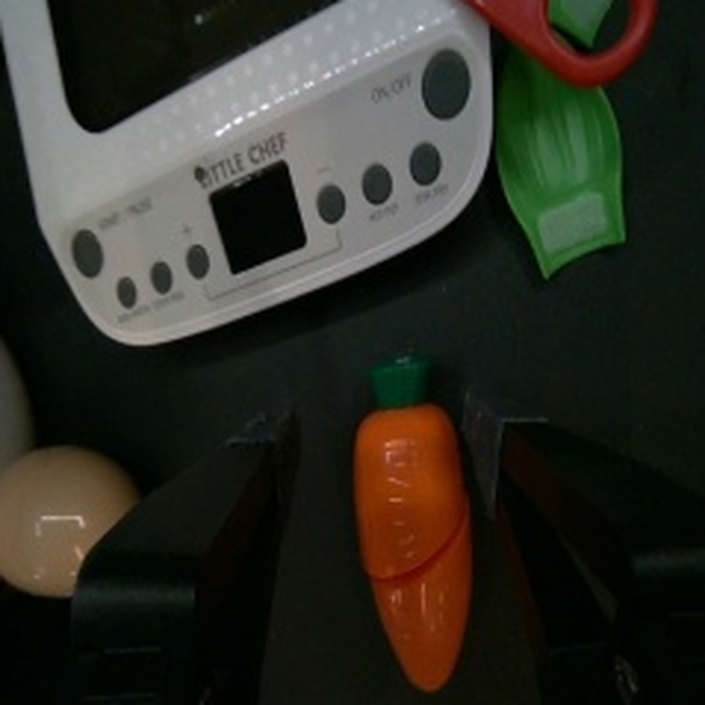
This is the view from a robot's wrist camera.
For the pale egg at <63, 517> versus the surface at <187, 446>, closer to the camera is the pale egg at <63, 517>.
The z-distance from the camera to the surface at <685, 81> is 0.14 metres.
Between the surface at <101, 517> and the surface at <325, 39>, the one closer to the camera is the surface at <325, 39>.
